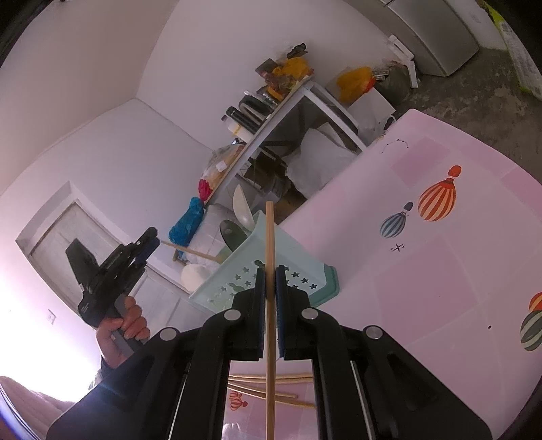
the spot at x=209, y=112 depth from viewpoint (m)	2.21
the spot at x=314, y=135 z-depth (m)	1.44
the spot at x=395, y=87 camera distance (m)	1.23
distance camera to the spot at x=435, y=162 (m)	0.22
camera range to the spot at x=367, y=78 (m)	1.35
